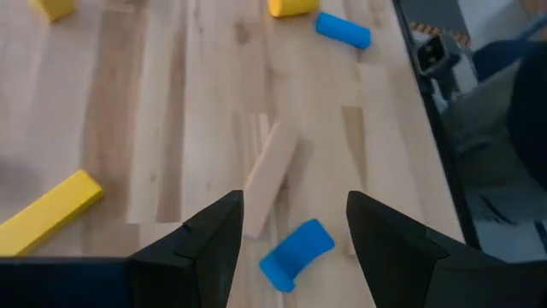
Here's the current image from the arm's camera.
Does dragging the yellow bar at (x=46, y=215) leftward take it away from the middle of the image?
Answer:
Yes.
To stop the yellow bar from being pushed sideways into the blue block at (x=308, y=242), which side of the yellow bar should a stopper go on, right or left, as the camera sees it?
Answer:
Right.
